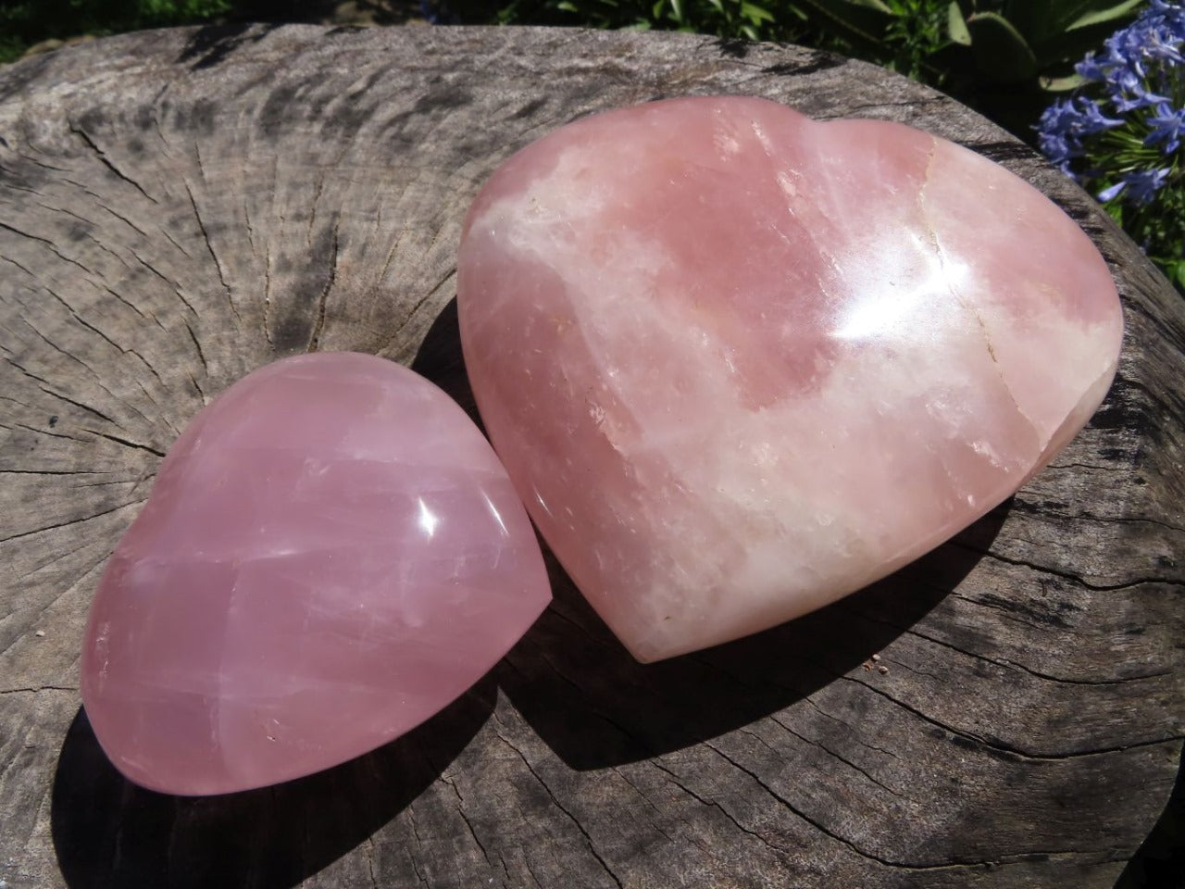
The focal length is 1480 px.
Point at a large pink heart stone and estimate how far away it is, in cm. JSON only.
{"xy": [770, 354], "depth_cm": 33.8}
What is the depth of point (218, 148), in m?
0.456
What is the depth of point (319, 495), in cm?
33.3
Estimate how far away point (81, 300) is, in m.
0.432
